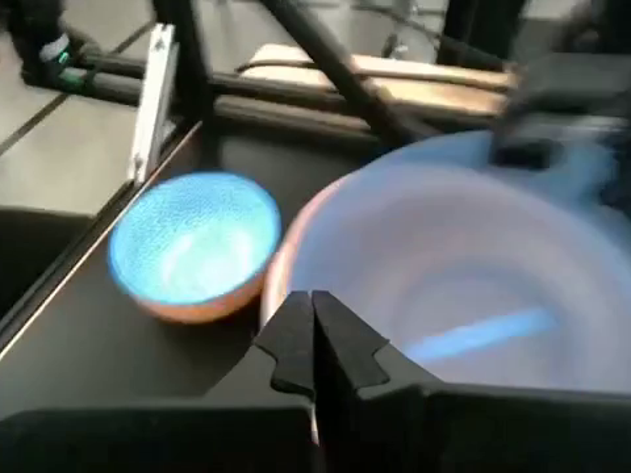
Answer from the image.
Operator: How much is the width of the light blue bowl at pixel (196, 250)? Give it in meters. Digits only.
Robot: 0.124
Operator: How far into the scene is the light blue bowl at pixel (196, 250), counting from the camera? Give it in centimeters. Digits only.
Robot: 34.7
